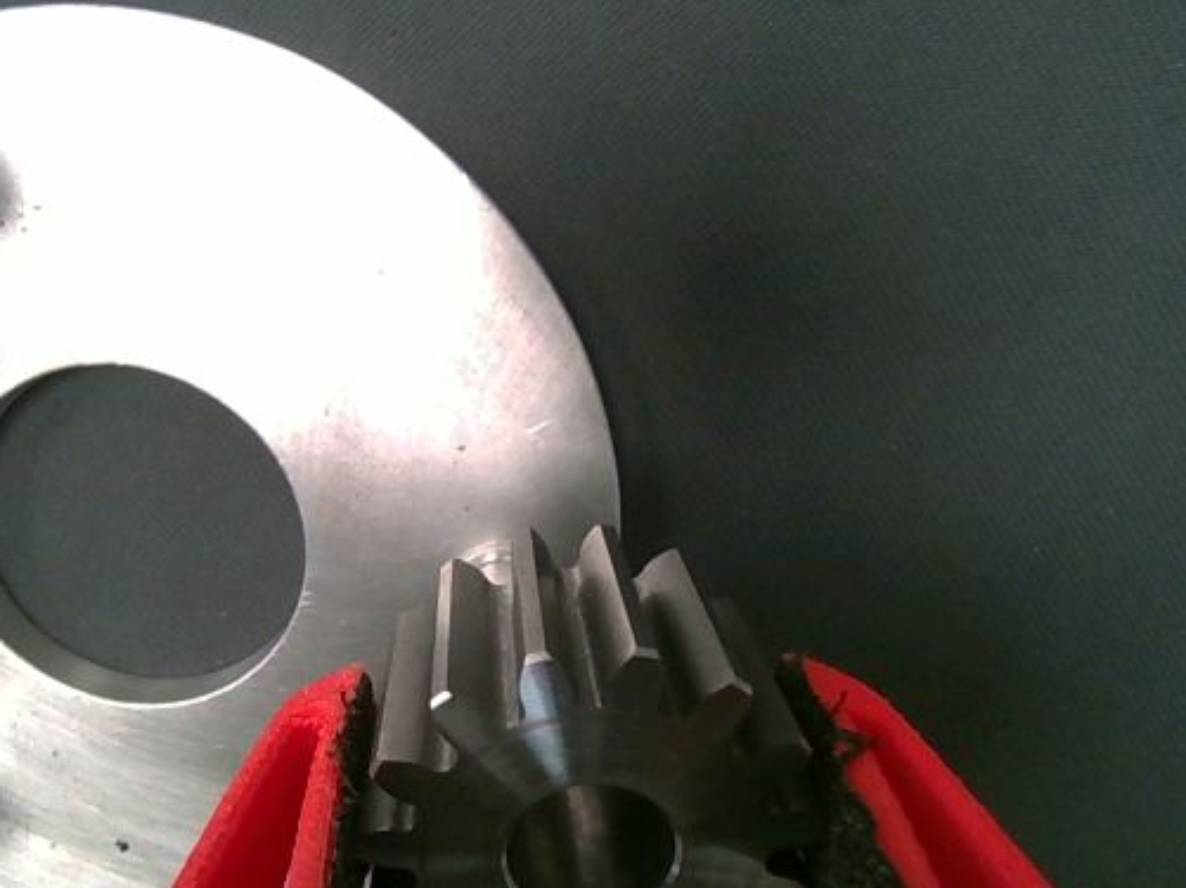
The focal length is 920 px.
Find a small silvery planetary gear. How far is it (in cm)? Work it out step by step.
Pixel: (590, 758)
Edges: (375, 759), (800, 783)
Size in pixels = √((800 − 375)² + (783 − 759)²) = 426 px
Physical size ≈ 3.7 cm
Depth = focal length × physical size / size in pixels = 920 × 3.7 / 426 = 8.0 cm
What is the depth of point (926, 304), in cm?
12.0
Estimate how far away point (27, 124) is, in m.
0.108
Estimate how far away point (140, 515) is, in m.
0.130
